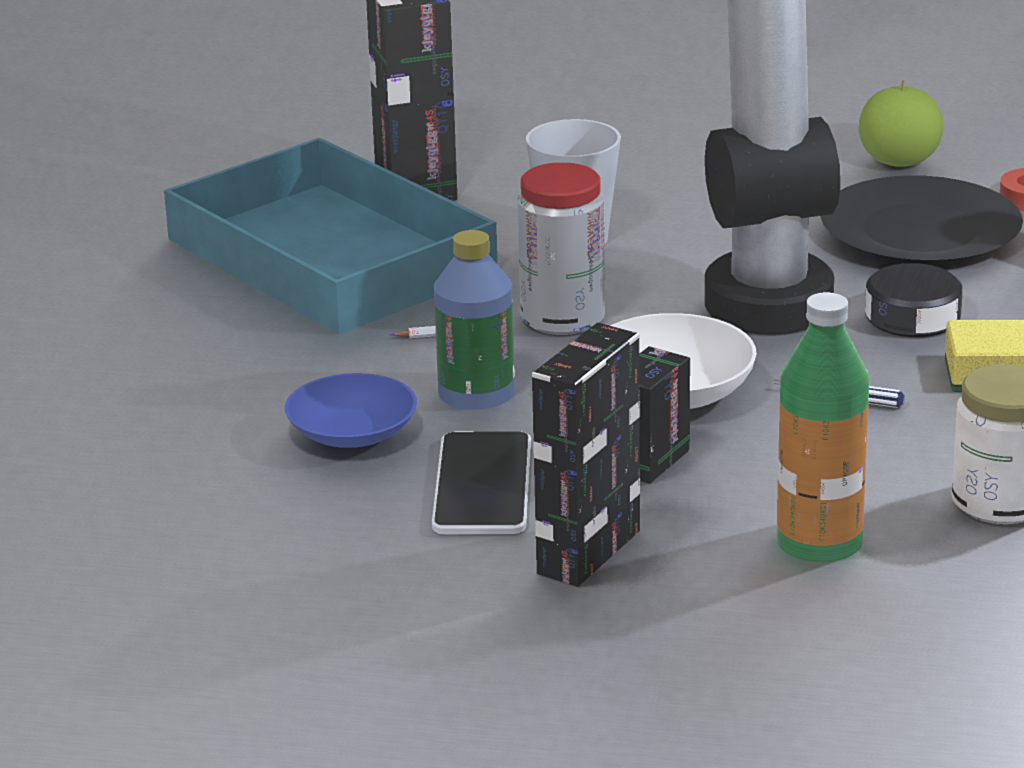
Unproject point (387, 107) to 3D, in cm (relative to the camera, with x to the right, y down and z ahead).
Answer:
(-11.9, -26.5, 261.8)

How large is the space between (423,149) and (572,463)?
0.711 meters

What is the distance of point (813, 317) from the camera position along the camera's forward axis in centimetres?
200.6

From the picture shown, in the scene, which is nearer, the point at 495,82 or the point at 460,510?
the point at 460,510

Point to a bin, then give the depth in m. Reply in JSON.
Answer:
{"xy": [323, 232], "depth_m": 2.616}

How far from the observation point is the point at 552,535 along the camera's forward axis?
2048 mm

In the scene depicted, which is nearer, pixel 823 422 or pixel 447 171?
pixel 823 422

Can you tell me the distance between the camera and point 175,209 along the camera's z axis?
8.492 ft

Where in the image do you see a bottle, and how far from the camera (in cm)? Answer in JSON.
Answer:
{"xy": [822, 439], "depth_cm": 202.9}

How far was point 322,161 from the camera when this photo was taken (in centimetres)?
269.9

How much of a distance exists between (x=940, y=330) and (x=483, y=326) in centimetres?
42.1

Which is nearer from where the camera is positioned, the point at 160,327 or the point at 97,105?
the point at 160,327

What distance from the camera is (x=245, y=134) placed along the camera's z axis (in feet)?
9.316

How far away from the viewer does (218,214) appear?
2642mm

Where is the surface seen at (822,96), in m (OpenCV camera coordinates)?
(0.329, -0.305, 2.892)

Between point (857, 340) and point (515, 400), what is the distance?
0.316 meters

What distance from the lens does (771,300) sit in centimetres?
239.7

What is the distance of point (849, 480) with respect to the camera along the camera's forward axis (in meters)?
2.051

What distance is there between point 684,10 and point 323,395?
3.281 feet
